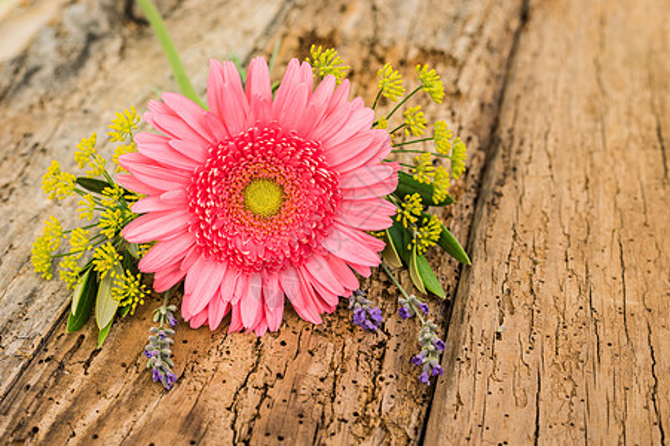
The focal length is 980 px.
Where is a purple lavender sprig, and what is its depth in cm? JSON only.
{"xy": [425, 333], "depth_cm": 36.1}
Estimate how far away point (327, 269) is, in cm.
36.4
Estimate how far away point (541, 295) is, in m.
0.392
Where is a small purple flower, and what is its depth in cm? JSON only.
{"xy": [162, 345], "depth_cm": 36.2}
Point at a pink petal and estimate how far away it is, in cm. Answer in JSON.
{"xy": [156, 226], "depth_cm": 35.0}
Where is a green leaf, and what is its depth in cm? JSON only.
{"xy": [82, 302], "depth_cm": 36.5}
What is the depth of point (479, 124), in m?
0.482
